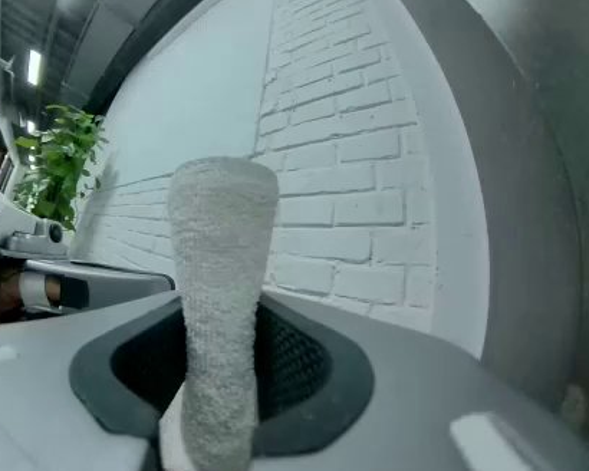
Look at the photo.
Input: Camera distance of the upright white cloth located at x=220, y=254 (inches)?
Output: Roughly 3.0 in.
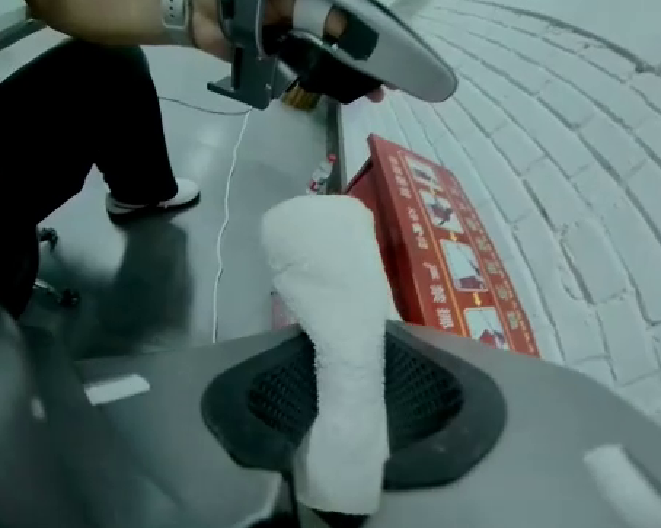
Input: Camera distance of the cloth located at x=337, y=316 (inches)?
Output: Roughly 3.8 in.
